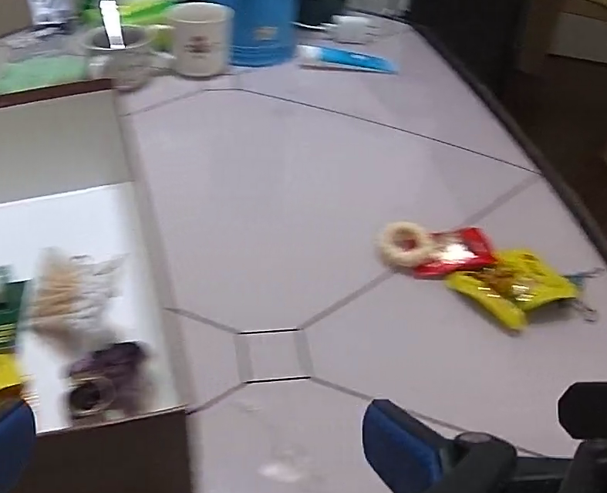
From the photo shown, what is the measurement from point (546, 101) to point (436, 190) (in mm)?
2403

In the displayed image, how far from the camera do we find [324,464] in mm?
354

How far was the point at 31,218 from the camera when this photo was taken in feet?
1.61

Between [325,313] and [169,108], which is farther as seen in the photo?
[169,108]

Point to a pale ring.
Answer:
(405,241)

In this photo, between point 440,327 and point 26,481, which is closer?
point 26,481

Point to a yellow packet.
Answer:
(511, 288)

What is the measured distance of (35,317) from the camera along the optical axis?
1.267ft

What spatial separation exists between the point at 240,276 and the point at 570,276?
314 mm

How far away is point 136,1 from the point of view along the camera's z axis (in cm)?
75.1

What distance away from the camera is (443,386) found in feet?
1.35

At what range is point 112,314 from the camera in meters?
0.42

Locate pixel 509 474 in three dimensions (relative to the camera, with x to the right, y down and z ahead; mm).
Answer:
(37, 39, 91)

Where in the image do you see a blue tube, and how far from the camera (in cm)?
(345, 59), 78.2 cm

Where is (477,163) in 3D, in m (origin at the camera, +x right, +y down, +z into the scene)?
(0.206, -0.096, 0.650)

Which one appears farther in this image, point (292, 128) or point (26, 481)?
point (292, 128)

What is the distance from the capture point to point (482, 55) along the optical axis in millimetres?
1212

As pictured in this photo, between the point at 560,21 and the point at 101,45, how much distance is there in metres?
3.06

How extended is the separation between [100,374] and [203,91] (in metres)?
0.47

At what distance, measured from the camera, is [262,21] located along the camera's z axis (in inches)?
28.91

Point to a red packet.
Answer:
(461, 255)
